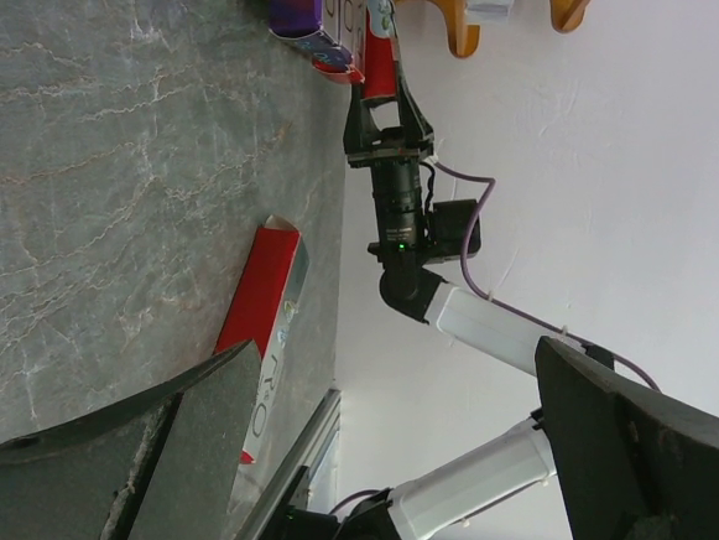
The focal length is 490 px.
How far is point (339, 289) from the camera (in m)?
0.783
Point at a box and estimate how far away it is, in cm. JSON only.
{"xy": [264, 306], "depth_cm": 38.5}
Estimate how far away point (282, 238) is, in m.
0.418
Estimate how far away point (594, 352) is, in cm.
51.2
